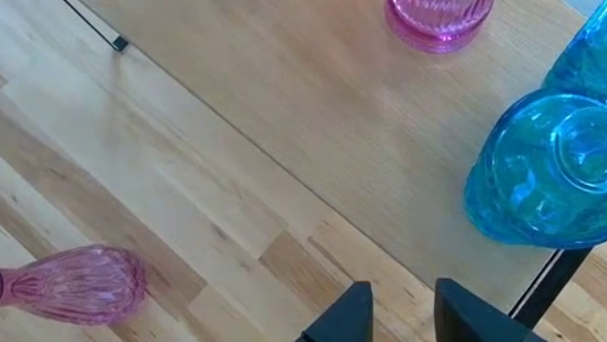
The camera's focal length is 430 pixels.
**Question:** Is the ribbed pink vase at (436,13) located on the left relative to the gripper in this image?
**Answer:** no

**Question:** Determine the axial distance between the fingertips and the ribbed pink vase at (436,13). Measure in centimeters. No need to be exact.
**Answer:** ~17 cm

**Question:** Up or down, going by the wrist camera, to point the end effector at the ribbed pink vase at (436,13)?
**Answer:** up

